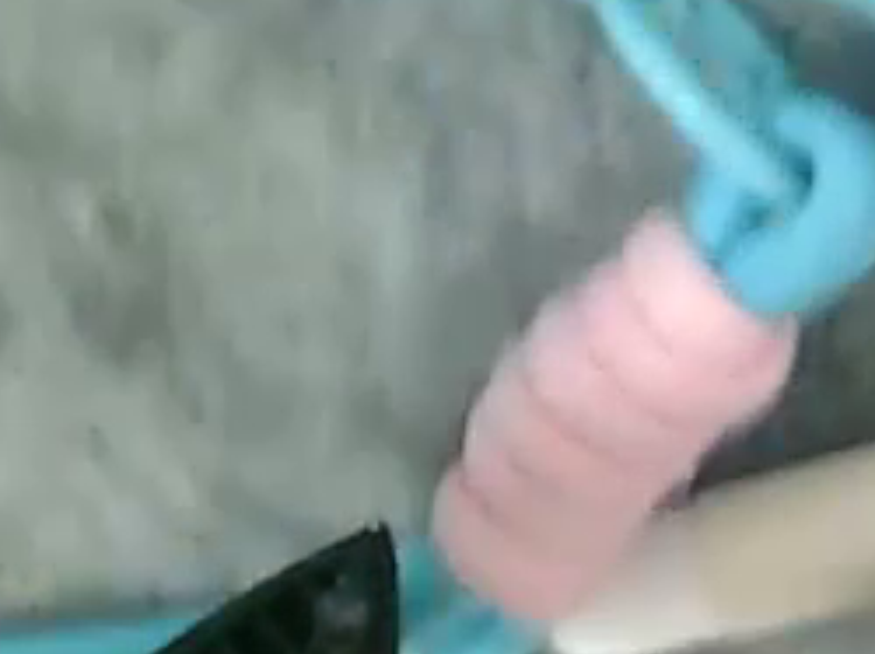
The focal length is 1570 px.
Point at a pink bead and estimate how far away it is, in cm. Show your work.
Location: (631, 375)
Endpoints: (516, 349), (670, 492)
Span in the image = √((670 − 516)² + (492 − 349)²) = 210 px
Real span ≈ 1.6 cm
Depth = focal length × real span ÷ span in the image = 1570 × 1.6 ÷ 210 = 12.0 cm
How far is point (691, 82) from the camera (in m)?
0.109
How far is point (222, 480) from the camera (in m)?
0.130
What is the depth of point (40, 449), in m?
0.129
